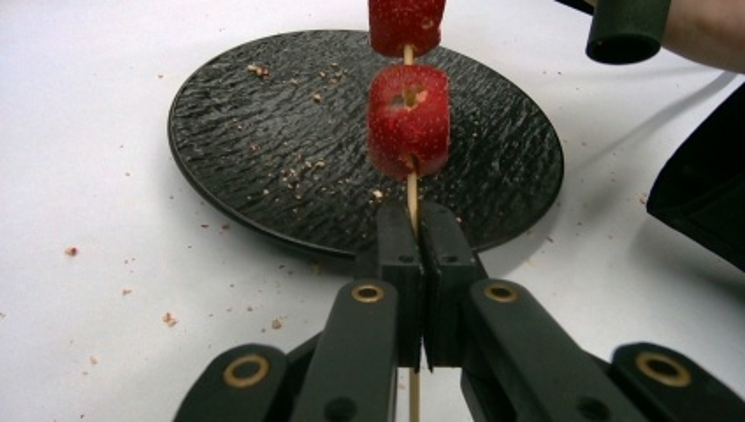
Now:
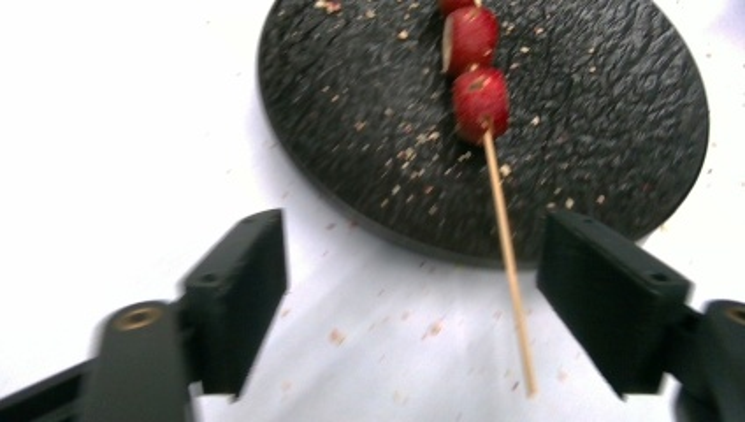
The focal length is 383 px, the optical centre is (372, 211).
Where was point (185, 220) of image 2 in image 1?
[68, 205]
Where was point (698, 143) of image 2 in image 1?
[552, 186]
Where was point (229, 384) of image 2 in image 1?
on the gripper
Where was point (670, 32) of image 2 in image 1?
[538, 114]
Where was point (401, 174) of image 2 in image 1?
[278, 184]
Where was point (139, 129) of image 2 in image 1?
[63, 136]
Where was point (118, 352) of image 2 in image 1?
on the gripper
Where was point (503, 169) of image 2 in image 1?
[376, 193]
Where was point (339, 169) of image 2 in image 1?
[219, 170]
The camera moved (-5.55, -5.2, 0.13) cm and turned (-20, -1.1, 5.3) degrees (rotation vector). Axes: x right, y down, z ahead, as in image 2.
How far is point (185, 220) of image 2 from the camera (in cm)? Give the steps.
Match in image 1: (68, 205)
Lens distortion: small
Without the rotation = (68, 205) rotated by (20, 1.1, -5.3) degrees = (58, 96)
Disparity in x = 58 - 185 = -127 px
Pixels from centre = 58 - 372 = -314 px
Depth = (focal length * move right - pixels from centre * move ahead) / disparity = (383 * (-5.55) - (-314) * 0.13) / (-127) = (-2125.65 - (-40.82)) / (-127) = -2084.83 / (-127) = 16.4 cm
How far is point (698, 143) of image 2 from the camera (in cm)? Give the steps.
Match in image 1: (552, 186)
Lens distortion: small
Without the rotation = (552, 186) rotated by (20, 1.1, -5.3) degrees = (569, 22)
Disparity in x = 569 - 698 = -129 px
Pixels from centre = 569 - 372 = 197 px
Depth = (focal length * move right - pixels from centre * move ahead) / disparity = (383 * (-5.55) - 197 * 0.13) / (-129) = (-2125.65 - 25.61) / (-129) = -2151.26 / (-129) = 16.7 cm
